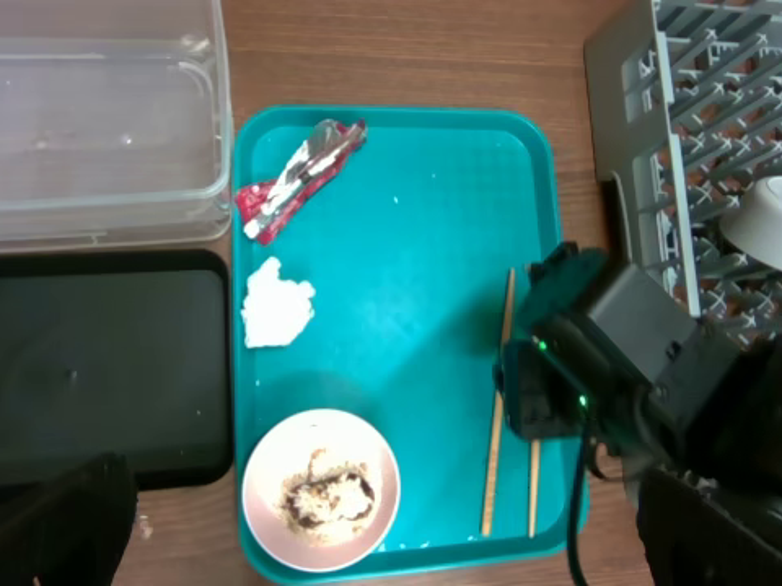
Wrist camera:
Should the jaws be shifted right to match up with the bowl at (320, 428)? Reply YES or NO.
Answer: NO.
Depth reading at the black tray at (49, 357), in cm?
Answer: Its depth is about 43.1 cm.
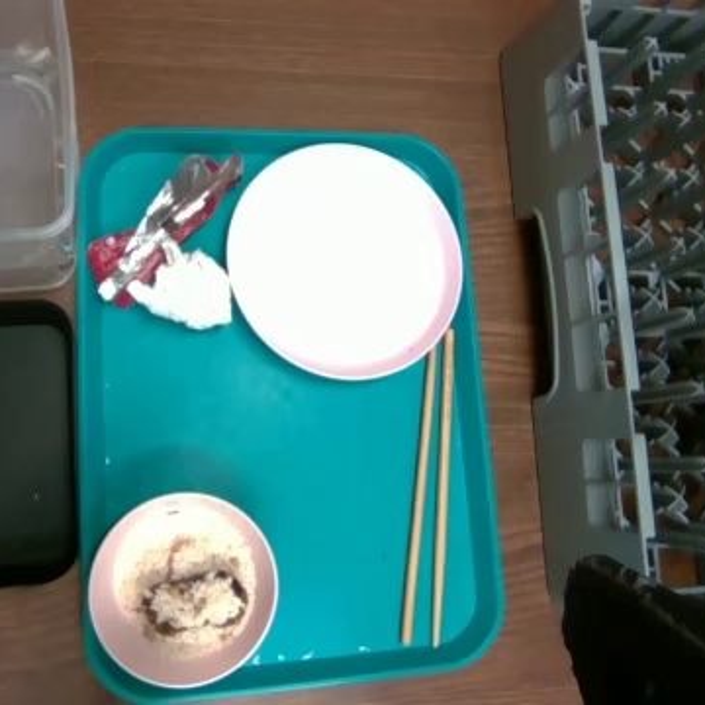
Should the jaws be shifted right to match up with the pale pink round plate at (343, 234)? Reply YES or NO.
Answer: YES.
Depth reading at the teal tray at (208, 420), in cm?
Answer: Its depth is about 47.1 cm.
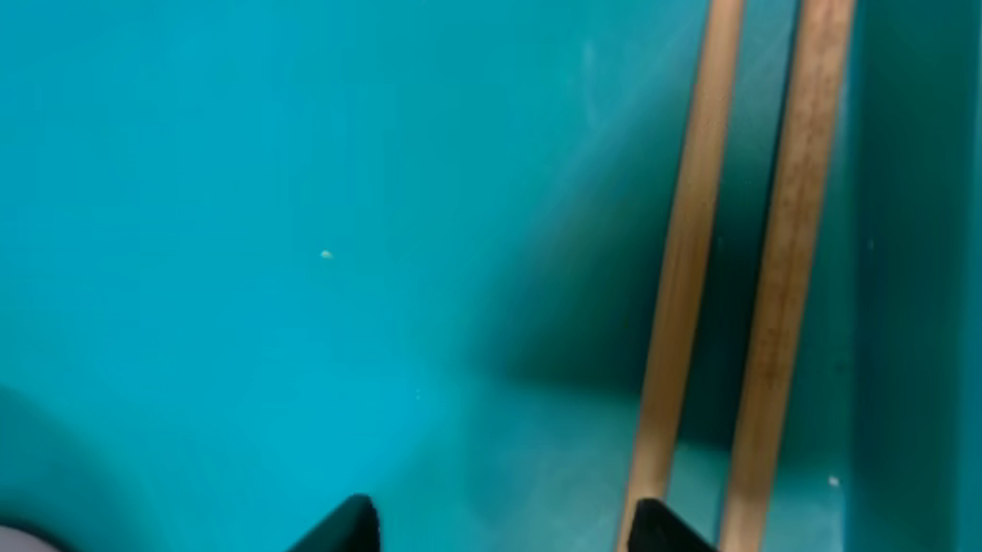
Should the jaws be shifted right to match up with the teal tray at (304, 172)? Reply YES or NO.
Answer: NO.
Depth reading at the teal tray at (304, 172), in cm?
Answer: Its depth is about 13.0 cm.
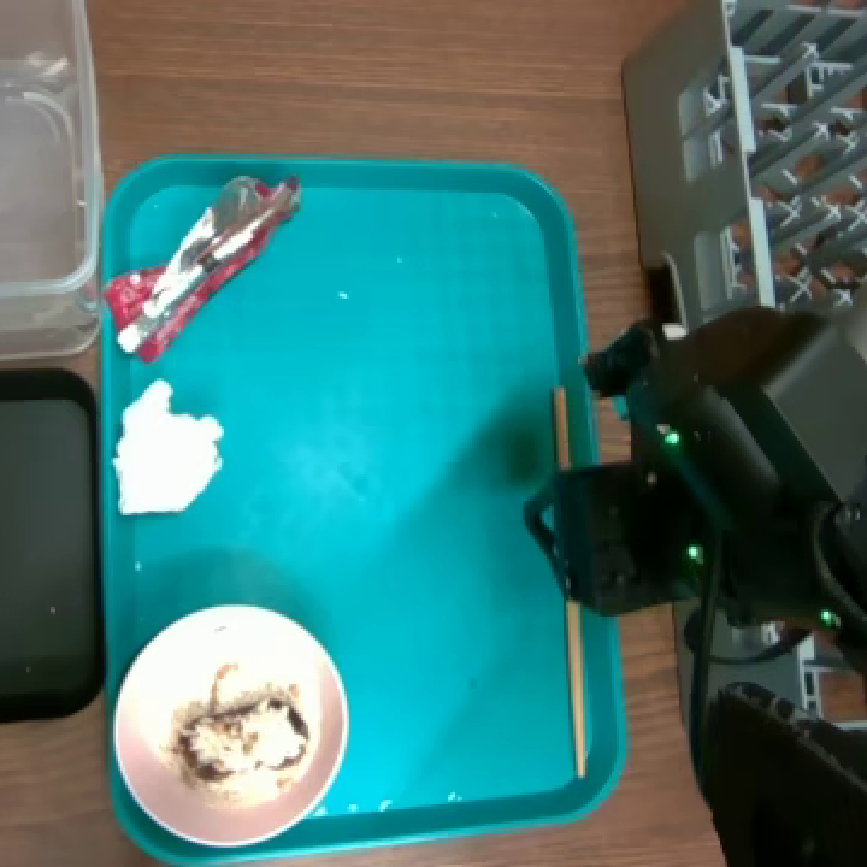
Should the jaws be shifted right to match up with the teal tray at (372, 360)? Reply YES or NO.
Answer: YES.
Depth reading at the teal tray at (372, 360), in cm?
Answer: Its depth is about 49.6 cm.
